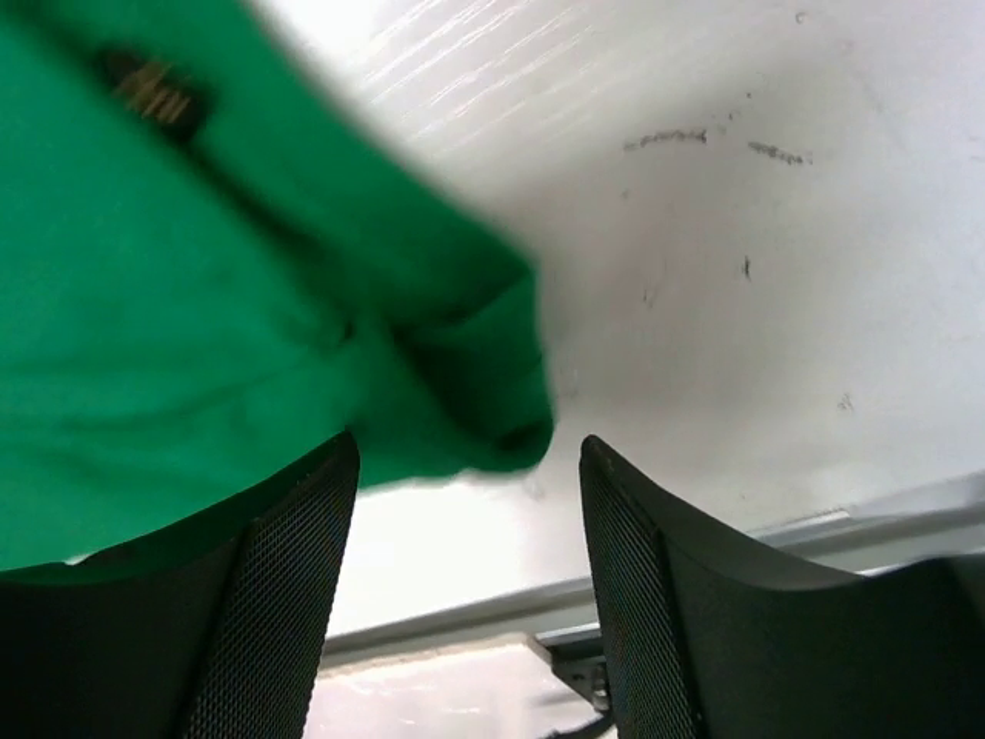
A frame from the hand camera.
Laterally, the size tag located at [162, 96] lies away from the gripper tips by 5.3cm to the left.
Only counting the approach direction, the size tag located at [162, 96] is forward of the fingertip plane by 2.5cm.
